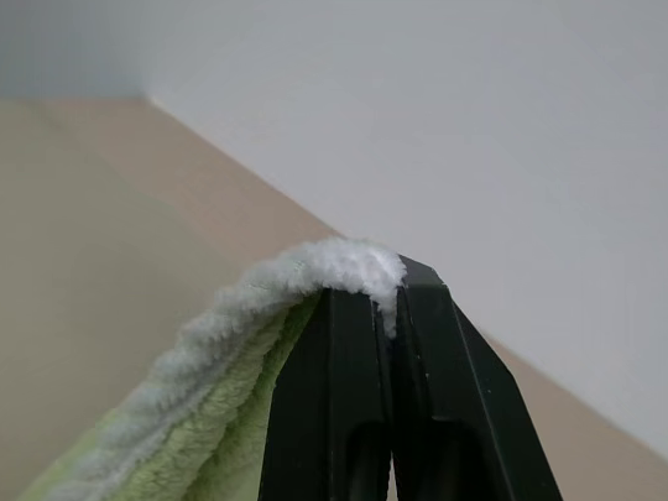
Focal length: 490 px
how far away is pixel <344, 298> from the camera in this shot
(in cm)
7.5 cm
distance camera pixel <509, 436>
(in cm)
6.1 cm
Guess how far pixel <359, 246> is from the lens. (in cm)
8.2 cm
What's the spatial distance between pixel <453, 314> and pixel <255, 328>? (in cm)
3.5 cm
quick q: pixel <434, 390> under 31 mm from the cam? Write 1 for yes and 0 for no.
0
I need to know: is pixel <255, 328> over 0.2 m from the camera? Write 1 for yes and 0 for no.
0
